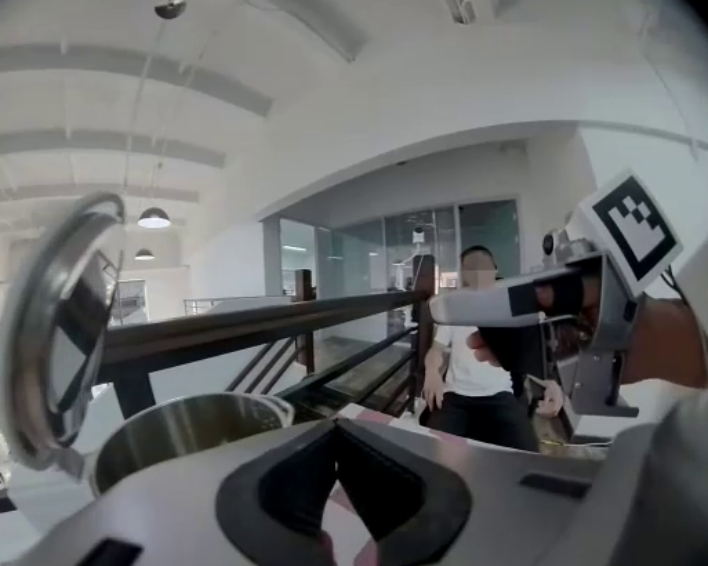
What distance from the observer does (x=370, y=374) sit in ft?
8.003

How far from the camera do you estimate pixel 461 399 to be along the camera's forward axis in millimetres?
823

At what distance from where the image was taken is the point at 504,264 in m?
2.725

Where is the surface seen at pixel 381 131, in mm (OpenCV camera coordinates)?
(251, -1275, 1608)

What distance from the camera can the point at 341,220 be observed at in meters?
4.137

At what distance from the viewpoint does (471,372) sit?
0.907 m

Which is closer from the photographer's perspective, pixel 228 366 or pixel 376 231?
pixel 228 366

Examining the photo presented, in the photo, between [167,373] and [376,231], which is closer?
[167,373]

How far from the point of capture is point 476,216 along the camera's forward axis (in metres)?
2.949

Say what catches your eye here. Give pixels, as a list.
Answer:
- kettle (182,432)

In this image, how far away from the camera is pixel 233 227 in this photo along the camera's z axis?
343.8 cm

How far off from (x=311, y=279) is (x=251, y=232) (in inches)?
63.23

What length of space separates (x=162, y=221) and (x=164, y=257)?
10.998 feet

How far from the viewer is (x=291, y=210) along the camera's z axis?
3.562m

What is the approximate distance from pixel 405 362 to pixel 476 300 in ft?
3.667

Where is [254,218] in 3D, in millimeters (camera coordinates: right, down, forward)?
(-1472, -1010, 2924)

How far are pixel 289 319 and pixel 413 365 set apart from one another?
1.162 metres

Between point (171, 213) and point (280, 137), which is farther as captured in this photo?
point (171, 213)
